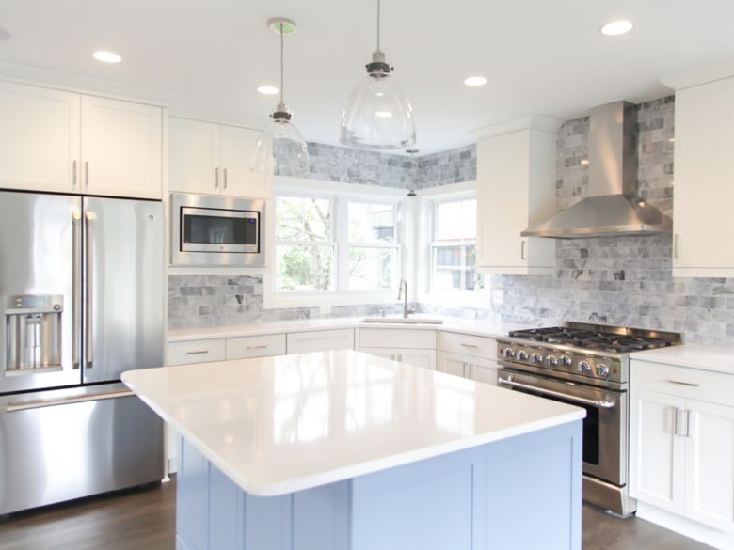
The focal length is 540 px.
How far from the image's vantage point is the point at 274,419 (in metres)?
1.71

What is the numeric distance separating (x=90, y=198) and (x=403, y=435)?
262cm

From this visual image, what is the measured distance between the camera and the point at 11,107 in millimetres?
3089

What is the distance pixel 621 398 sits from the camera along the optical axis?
301 centimetres

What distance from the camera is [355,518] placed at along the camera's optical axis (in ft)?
4.47

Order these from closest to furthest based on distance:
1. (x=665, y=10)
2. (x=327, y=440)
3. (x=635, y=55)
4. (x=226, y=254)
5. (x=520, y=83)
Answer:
(x=327, y=440) → (x=665, y=10) → (x=635, y=55) → (x=520, y=83) → (x=226, y=254)

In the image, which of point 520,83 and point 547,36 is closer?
point 547,36

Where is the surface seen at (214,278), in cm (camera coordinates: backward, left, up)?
(-431, 120, -3)

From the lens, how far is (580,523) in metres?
1.90

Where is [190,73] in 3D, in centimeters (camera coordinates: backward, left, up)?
(-316, 102, 116)

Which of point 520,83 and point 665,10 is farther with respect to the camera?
point 520,83

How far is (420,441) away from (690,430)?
200 centimetres

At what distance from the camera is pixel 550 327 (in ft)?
13.2

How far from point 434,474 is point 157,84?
2905mm

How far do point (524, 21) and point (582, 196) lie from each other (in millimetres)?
1905

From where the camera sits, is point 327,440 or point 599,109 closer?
point 327,440

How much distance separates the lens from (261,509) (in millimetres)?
1798

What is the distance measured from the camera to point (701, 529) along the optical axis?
109 inches

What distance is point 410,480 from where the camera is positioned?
4.85 ft

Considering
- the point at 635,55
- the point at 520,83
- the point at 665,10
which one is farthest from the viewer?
the point at 520,83

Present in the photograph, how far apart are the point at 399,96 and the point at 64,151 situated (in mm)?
2422

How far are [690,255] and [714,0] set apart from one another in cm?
140

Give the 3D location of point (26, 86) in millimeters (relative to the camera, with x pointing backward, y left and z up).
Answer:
(-3135, 1925, 1066)
